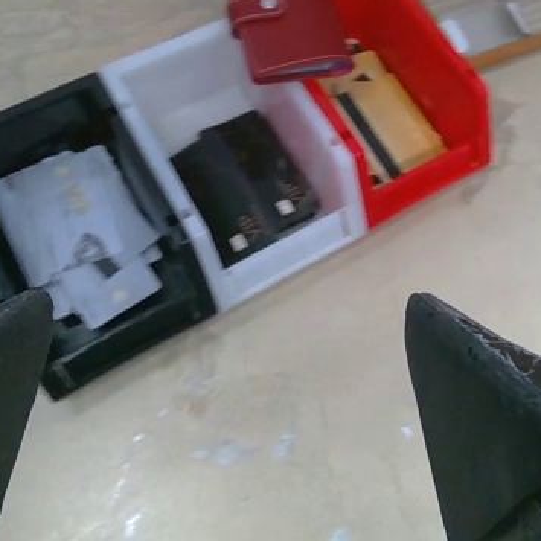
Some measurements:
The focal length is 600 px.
- Width of the white bin at pixel <185, 86> please.
- 120 mm.
- distance camera the white bin at pixel <185, 86>
- 462 mm.
- What's the z-distance of the red card holder at pixel <282, 17> from the camera?
- 407 mm.
